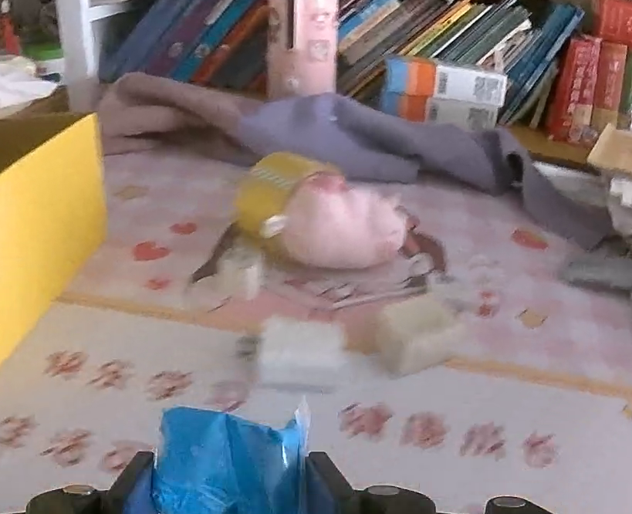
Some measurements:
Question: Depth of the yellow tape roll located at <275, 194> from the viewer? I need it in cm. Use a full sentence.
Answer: The depth of the yellow tape roll located at <275, 194> is 43.5 centimetres.

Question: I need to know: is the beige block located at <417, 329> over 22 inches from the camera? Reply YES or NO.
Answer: NO

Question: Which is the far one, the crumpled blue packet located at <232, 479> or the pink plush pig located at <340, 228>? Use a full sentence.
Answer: In terms of distance to the camera, between the crumpled blue packet located at <232, 479> and the pink plush pig located at <340, 228> the larger belongs to the pink plush pig.

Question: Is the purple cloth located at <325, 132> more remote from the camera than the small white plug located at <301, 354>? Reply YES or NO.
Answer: YES

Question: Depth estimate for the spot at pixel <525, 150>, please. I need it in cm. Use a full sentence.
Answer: Relative to the camera, the spot at pixel <525, 150> sits at a depth of 60.8 centimetres.

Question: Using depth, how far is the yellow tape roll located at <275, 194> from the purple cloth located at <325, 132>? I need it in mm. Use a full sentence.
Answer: The distance of the yellow tape roll located at <275, 194> from the purple cloth located at <325, 132> is about 197 millimetres.

